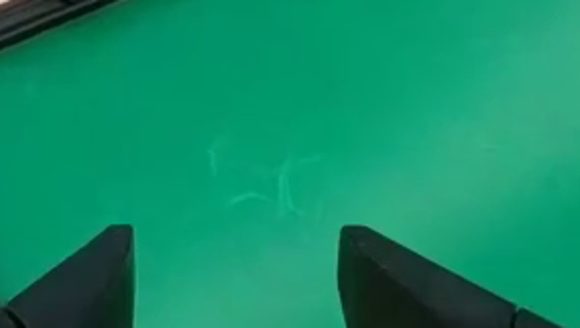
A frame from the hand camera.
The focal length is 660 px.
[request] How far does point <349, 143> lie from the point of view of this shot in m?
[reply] 0.432 m
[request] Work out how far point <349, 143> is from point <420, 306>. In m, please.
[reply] 0.352 m
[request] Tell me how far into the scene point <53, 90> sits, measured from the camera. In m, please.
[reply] 0.392 m
